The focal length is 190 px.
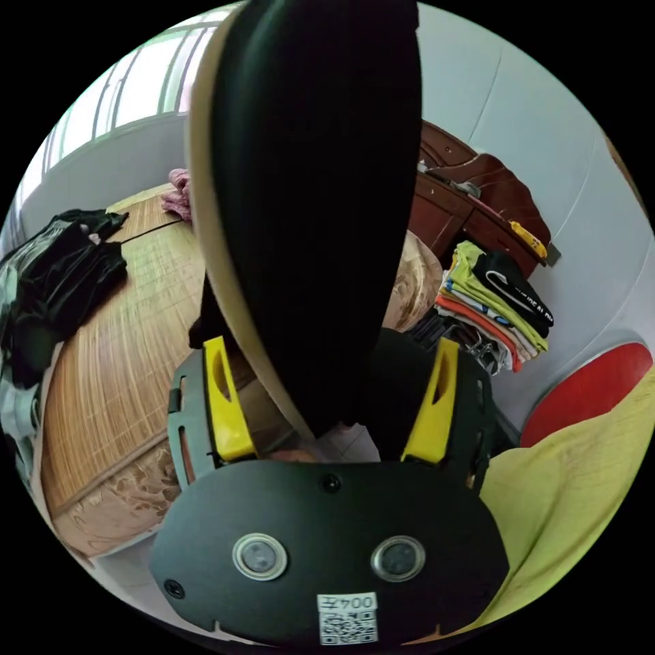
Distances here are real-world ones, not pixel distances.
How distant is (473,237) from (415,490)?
878 mm

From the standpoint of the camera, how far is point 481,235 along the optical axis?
563mm

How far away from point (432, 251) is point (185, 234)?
0.922 meters

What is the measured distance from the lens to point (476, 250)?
0.567 meters

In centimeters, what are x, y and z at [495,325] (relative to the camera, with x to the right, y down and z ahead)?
(49.7, -2.5, 45.3)

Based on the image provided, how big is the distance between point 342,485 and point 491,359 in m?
0.748

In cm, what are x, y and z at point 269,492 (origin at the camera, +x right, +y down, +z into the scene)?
(-1.8, 4.6, 4.2)

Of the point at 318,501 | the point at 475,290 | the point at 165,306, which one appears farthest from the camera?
the point at 475,290

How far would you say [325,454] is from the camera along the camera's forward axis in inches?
26.28

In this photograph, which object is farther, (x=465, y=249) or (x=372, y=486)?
(x=465, y=249)

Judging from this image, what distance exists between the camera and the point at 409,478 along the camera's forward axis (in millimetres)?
45

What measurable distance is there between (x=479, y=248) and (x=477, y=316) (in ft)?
1.100

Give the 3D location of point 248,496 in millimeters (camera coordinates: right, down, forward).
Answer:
(-24, 47, 40)

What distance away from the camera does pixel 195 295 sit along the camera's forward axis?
34.2cm

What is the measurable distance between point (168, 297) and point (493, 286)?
0.829 m

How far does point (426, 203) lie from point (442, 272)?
1.023 ft

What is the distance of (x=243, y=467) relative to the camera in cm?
4.8

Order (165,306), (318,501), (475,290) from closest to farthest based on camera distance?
(318,501)
(165,306)
(475,290)

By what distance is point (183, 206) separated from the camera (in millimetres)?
461

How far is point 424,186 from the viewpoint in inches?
24.94

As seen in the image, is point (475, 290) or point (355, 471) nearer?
point (355, 471)

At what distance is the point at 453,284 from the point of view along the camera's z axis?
506 millimetres
